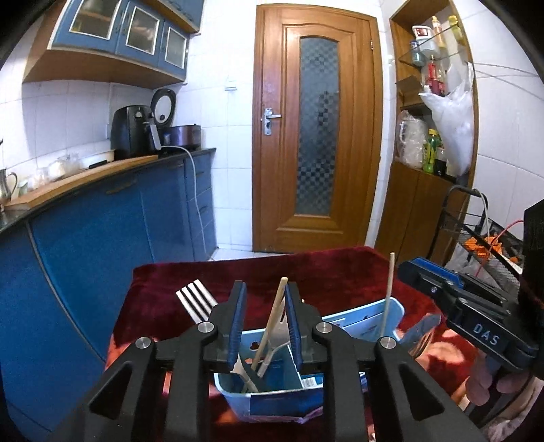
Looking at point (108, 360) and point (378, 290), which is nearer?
point (108, 360)

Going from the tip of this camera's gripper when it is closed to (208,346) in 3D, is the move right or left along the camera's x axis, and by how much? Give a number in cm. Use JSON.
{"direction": "left", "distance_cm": 2.2}

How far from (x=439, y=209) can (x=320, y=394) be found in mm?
935

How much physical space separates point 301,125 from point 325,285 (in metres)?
1.14

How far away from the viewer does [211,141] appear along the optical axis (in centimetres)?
131.8

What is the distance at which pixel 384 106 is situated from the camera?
1.07m

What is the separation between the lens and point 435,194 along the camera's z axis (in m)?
0.70

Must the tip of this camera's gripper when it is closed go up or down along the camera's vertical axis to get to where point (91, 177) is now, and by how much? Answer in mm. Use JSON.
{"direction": "up", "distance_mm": 187}

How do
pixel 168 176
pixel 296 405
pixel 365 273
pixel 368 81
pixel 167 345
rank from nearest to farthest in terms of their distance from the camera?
pixel 167 345, pixel 296 405, pixel 365 273, pixel 168 176, pixel 368 81

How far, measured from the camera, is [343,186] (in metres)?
1.35

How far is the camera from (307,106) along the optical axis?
114.7 cm

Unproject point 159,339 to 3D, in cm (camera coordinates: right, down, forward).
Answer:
(-15.9, 15.8, 25.2)

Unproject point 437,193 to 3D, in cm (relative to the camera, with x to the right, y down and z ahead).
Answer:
(74.5, -17.2, 68.6)

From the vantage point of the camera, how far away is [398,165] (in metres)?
1.02

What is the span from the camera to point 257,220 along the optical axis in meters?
1.51

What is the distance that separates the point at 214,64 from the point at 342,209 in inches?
54.58

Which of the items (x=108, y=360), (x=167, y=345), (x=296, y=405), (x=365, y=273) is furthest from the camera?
(x=365, y=273)

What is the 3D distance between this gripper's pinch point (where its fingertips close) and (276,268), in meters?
0.31

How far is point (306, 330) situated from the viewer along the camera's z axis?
79 millimetres

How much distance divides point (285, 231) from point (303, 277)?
1.11m

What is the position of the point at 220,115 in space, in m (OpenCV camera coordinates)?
(-0.314, -0.789, 1.236)

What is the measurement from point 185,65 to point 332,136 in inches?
45.01

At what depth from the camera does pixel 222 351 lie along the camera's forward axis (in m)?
0.07

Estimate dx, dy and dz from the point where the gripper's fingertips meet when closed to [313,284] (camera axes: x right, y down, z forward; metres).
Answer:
(0.088, 0.064, 0.257)

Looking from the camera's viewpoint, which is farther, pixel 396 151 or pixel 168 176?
pixel 396 151

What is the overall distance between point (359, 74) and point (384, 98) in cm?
23.4

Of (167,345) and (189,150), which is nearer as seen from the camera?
(167,345)
